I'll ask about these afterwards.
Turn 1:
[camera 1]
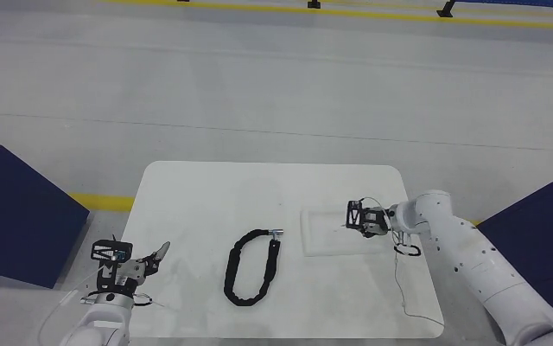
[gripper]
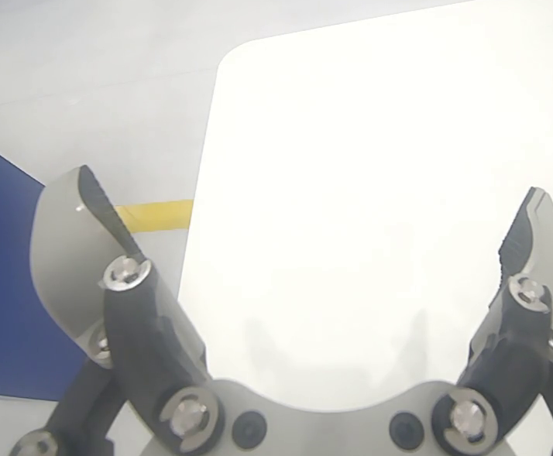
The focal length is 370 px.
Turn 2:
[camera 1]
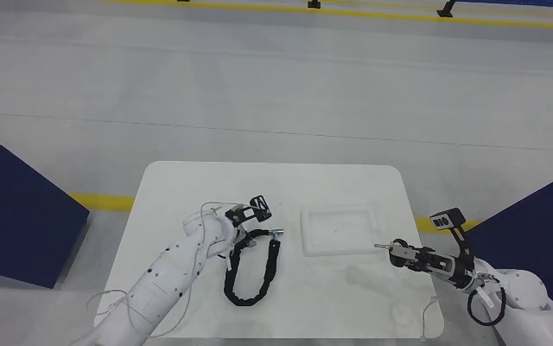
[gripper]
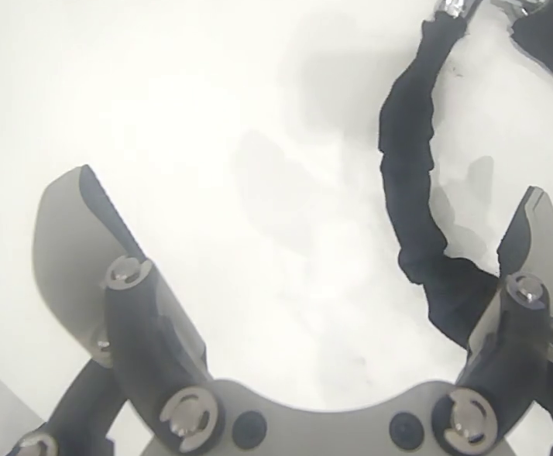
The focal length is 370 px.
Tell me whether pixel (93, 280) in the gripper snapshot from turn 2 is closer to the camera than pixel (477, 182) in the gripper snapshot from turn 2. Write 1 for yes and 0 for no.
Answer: 1
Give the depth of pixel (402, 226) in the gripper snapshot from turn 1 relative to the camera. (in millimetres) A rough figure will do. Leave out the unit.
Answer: 312
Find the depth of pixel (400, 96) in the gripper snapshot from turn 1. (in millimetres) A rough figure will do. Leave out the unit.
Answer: 374
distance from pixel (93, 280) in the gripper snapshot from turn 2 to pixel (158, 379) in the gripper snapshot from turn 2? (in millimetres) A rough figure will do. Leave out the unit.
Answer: 33
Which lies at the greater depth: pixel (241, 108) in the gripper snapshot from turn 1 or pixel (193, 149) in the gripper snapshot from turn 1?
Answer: pixel (193, 149) in the gripper snapshot from turn 1
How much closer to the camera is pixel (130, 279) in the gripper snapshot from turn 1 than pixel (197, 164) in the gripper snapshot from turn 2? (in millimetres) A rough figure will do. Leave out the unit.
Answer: 132
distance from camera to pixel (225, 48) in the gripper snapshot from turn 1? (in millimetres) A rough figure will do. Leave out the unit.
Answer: 1586
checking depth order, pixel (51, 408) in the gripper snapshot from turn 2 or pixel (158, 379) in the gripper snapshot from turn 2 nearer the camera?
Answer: pixel (158, 379) in the gripper snapshot from turn 2
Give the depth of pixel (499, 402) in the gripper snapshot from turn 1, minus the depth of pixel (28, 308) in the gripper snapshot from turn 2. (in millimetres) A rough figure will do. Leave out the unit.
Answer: -286
